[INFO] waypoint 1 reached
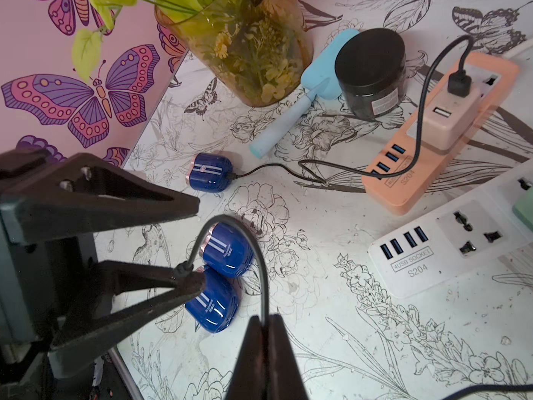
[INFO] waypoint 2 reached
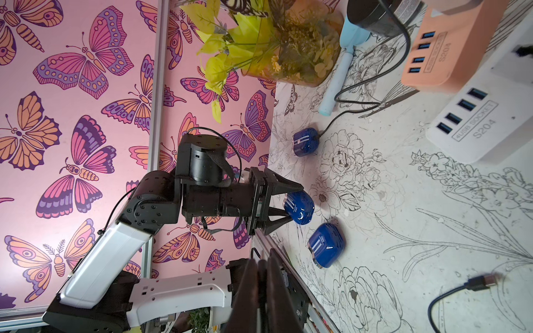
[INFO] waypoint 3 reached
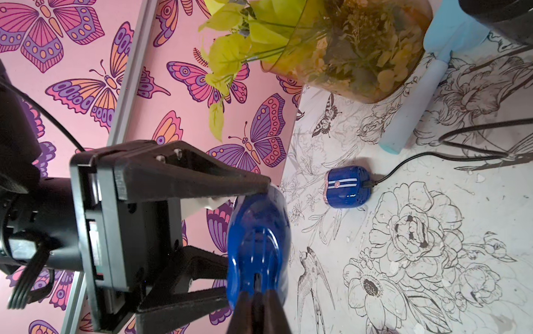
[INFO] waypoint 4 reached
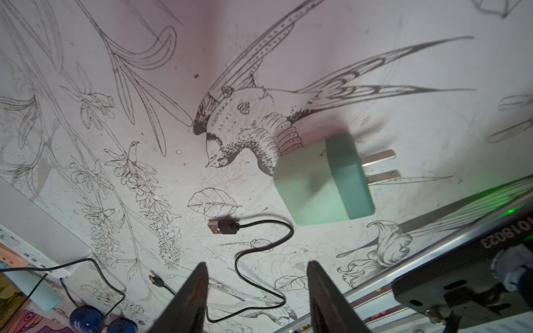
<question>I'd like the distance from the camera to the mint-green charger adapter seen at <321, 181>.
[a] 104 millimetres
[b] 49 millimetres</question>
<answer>a</answer>
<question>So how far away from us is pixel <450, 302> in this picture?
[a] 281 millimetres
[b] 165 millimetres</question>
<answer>b</answer>
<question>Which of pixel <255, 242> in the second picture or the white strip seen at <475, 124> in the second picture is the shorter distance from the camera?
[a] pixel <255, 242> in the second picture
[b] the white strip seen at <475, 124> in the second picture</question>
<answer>b</answer>
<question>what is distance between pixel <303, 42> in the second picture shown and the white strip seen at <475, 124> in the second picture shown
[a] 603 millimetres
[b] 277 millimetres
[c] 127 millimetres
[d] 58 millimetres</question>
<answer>b</answer>
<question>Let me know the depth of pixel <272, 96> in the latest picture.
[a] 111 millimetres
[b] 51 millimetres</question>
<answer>a</answer>
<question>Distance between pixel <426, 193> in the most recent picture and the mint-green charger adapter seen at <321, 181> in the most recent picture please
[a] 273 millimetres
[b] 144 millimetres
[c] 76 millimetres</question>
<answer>c</answer>
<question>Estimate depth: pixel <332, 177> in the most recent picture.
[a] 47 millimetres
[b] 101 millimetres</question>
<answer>b</answer>
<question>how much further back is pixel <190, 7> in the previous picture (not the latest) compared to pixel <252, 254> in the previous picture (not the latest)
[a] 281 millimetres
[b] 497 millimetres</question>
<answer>b</answer>
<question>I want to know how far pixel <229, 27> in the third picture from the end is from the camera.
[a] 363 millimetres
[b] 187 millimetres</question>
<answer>a</answer>
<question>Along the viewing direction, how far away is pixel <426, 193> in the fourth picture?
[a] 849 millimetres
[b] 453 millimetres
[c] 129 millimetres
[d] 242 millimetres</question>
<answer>c</answer>
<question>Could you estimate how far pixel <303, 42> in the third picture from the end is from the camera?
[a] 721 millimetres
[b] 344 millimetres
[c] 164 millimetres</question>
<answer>b</answer>
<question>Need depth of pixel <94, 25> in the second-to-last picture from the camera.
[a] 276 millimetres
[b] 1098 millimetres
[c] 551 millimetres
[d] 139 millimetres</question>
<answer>c</answer>
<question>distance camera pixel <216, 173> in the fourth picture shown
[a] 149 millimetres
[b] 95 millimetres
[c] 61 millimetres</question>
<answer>a</answer>
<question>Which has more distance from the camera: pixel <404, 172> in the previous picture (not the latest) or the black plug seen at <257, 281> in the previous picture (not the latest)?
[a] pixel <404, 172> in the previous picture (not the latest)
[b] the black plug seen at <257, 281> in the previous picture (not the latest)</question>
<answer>a</answer>
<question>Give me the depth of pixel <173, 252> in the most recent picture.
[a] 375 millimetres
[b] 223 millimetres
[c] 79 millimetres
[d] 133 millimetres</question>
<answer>b</answer>
